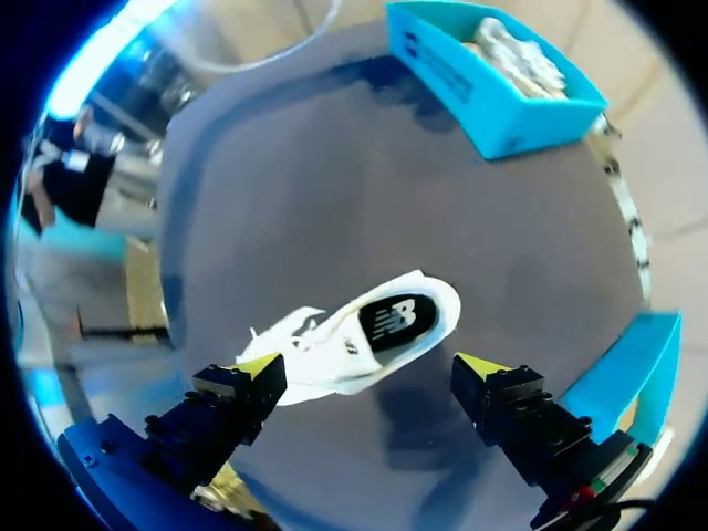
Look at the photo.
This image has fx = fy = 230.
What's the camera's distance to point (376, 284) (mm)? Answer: 300
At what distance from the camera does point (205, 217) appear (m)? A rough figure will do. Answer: 0.34
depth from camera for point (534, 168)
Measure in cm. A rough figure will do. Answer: 29
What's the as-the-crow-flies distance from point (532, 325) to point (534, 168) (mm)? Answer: 259
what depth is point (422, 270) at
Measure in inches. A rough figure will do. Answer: 12
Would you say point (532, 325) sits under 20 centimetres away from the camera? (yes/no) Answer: no
